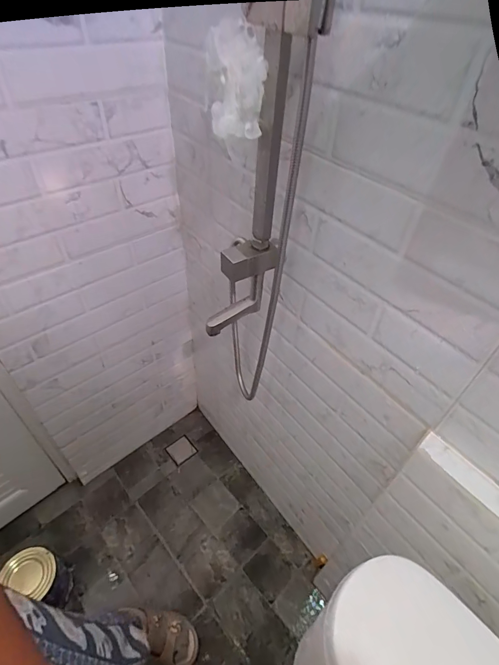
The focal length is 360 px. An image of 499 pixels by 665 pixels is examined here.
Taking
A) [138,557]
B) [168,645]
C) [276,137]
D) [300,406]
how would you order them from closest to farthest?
[276,137]
[300,406]
[168,645]
[138,557]

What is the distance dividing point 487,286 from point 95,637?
28.95 inches

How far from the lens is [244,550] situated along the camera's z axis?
1.160 m

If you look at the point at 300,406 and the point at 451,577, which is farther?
the point at 300,406

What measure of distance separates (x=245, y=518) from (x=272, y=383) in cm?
61.9

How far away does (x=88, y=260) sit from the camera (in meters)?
0.829

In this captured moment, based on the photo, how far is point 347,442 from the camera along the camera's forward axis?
0.730 meters

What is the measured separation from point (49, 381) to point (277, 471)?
2.341ft

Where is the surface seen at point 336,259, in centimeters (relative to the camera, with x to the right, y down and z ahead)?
(13.3, -11.2, 55.7)

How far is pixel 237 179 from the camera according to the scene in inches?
25.77

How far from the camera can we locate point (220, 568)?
3.686 feet

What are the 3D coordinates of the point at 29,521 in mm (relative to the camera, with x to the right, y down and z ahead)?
(-729, 624, 1204)

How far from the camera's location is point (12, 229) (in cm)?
69.5

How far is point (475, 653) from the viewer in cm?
47.2

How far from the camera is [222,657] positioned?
3.201ft

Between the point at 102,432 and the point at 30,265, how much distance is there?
25.46 inches

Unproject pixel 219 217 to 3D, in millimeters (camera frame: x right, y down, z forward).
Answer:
(-66, -251, 794)

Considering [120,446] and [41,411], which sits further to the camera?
[120,446]

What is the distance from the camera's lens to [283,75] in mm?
431

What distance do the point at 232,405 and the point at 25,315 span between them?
2.752 ft

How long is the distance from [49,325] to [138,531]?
2.476 ft

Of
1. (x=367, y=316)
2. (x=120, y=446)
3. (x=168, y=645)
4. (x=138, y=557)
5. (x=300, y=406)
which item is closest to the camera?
(x=367, y=316)
